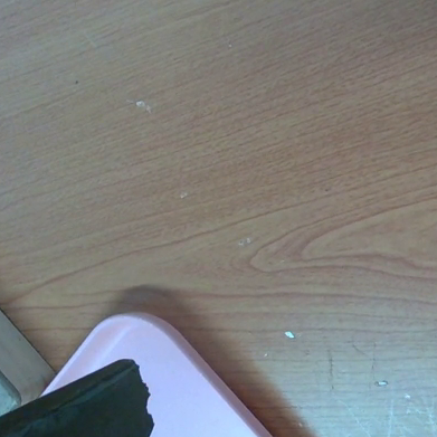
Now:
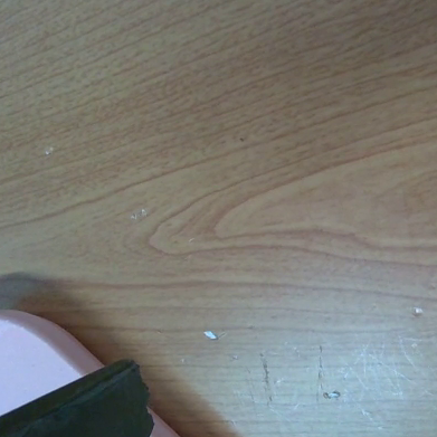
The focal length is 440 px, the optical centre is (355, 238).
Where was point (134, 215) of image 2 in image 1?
[241, 242]
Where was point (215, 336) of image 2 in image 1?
[293, 336]
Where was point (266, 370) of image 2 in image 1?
[331, 363]
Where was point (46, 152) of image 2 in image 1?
[181, 196]
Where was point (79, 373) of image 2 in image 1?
[189, 361]
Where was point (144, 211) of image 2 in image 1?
[249, 240]
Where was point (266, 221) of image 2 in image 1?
[340, 248]
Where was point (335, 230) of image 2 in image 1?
[390, 255]
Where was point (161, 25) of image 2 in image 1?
[276, 113]
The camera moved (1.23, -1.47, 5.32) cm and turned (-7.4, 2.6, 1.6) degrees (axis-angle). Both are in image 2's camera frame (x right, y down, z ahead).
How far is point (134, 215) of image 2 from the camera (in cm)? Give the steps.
Same point in image 1: (241, 242)
Lens distortion: small
Without the rotation = (241, 242) rotated by (7.4, -2.6, -1.6) degrees = (218, 188)
Disparity in x = 218 − 134 = 84 px
Pixels from centre = 218 − 355 = -137 px
Depth = (focal length × move right − pixels from centre × move ahead) / disparity = (440 × 1.23 − (-137) × 5.32) / 84 = (541.2 − (-728.84)) / 84 = 1270.04 / 84 = 15.1 cm
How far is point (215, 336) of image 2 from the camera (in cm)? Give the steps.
Same point in image 1: (293, 336)
Lens distortion: small
Without the rotation = (293, 336) rotated by (7.4, -2.6, -1.6) degrees = (276, 280)
Disparity in x = 276 − 215 = 61 px
Pixels from centre = 276 − 355 = -79 px
Depth = (focal length × move right − pixels from centre × move ahead) / disparity = (440 × 1.23 − (-79) × 5.32) / 61 = (541.2 − (-420.28)) / 61 = 961.48 / 61 = 15.8 cm
